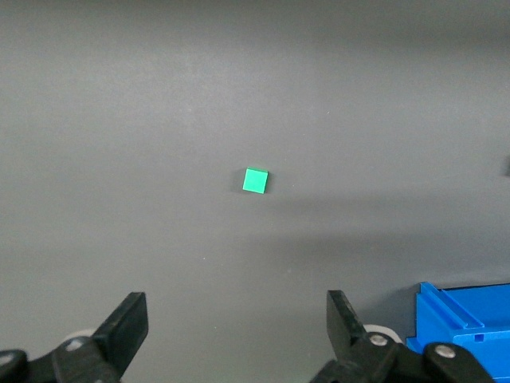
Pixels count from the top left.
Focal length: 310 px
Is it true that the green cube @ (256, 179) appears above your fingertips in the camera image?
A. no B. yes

B. yes

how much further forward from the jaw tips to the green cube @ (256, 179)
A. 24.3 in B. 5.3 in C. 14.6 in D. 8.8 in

C. 14.6 in

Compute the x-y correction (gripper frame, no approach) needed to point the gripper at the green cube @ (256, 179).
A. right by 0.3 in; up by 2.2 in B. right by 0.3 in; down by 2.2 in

A. right by 0.3 in; up by 2.2 in

